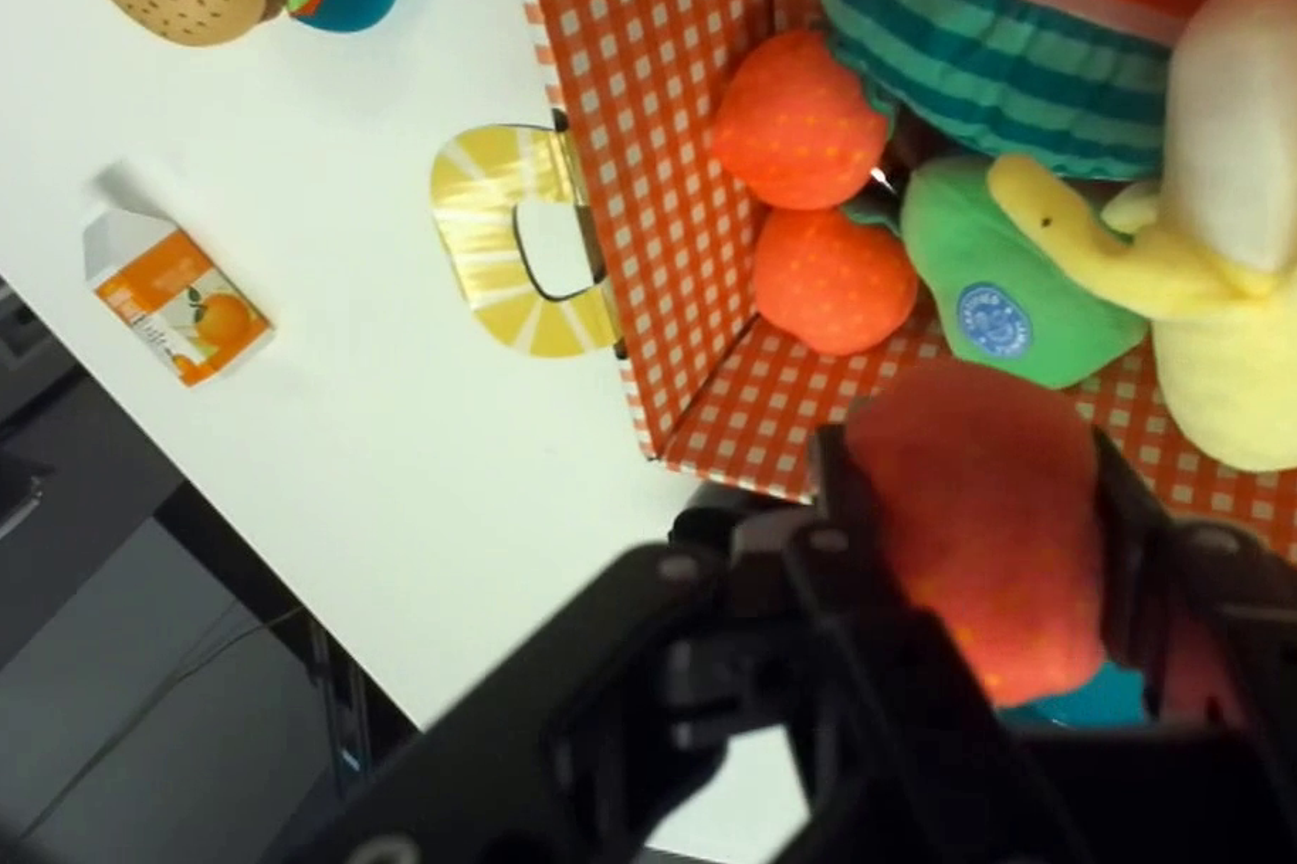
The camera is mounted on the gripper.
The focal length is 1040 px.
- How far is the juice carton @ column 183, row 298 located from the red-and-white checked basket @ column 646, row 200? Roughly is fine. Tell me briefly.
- Approximately 36 cm.
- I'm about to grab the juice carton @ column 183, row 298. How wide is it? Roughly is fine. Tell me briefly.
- roughly 5 cm
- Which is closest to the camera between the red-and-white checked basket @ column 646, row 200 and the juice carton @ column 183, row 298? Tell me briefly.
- The red-and-white checked basket, by the look of it.
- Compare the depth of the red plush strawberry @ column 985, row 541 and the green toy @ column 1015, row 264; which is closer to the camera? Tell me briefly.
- The red plush strawberry.
